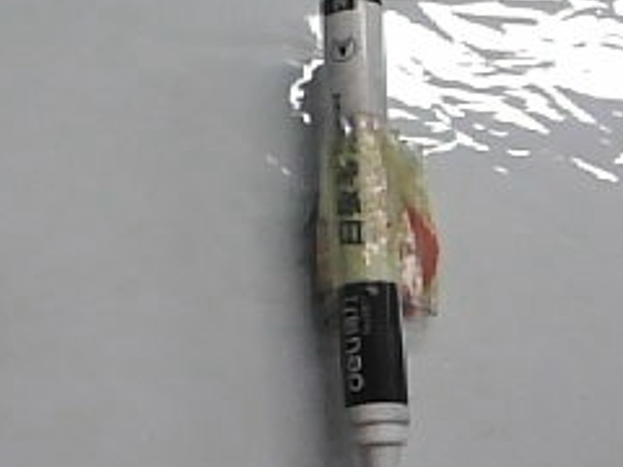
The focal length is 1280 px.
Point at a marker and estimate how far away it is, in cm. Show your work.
Pixel: (356, 201)
Endpoints: (329, 258), (397, 255)
Size in pixels = sqrt((397 - 329)^2 + (258 - 255)^2) = 68 px
Real size: about 1.5 cm
Depth = focal length * real size / size in pixels = 1280 * 1.5 / 68 = 28.2 cm
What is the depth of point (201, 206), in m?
0.317
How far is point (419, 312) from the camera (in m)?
0.303
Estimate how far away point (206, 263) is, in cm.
31.3
